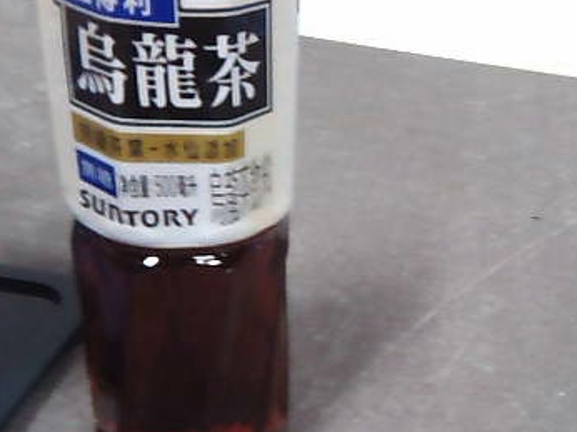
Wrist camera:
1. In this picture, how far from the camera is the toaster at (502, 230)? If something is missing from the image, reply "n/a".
n/a
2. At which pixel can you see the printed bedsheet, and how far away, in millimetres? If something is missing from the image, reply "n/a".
n/a
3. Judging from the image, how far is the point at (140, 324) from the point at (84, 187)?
41 millimetres
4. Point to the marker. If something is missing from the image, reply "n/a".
n/a
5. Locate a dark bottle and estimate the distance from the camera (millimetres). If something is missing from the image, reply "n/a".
(175, 207), 196 millimetres
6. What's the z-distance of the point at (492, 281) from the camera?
375 millimetres
